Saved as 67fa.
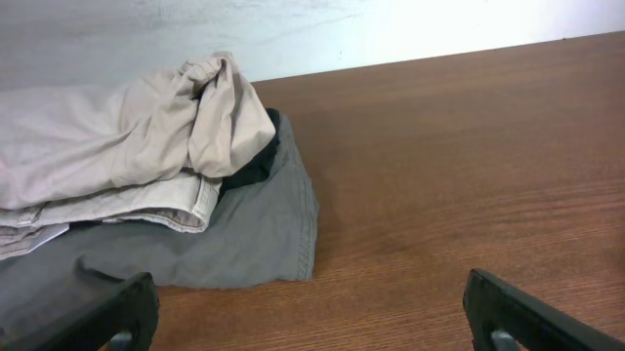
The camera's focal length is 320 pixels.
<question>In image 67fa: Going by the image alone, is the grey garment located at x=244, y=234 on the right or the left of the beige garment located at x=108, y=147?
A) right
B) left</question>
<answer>A) right</answer>
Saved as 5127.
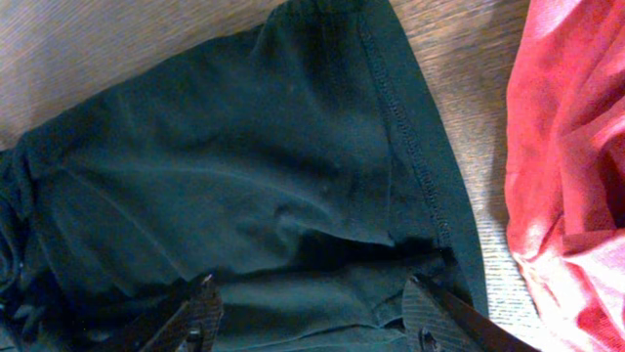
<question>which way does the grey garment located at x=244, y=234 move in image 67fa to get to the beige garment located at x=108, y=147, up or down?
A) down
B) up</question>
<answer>B) up</answer>
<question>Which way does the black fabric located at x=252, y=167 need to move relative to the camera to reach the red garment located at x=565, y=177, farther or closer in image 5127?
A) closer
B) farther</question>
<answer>A) closer</answer>
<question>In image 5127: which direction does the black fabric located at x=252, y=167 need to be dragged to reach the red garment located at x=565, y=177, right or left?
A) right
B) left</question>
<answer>A) right</answer>
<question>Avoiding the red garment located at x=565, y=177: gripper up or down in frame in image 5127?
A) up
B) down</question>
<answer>B) down</answer>
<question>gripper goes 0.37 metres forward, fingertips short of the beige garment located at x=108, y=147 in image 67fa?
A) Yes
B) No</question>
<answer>B) No</answer>
